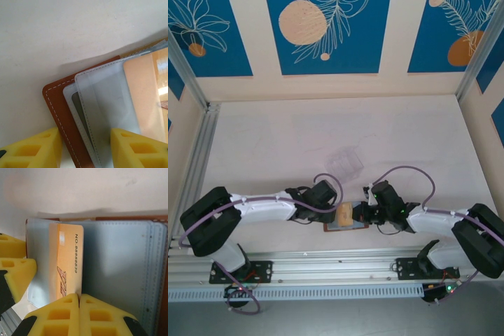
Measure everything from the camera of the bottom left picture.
Which one is deeper in the image, the tan card seen at (70, 259) or the spot at pixel (164, 266)?
The tan card seen at (70, 259)

What is the true 3D distance from the tan card seen at (70, 259) to the spot at pixel (43, 298)? A rough figure will do. Write numbers in words.
Sixty-nine millimetres

What's the camera depth reading for the spot at pixel (39, 304)? A rough figure will do. Write numbers in words.
One hundred forty-eight millimetres

i need the depth for the spot at pixel (43, 298)
A rough figure will do. Write numbers in words.
One hundred thirty-eight millimetres

how far is it the spot at pixel (84, 262) to the spot at pixel (52, 279)
A rough figure will do. Write numbers in words.
Thirty-seven millimetres

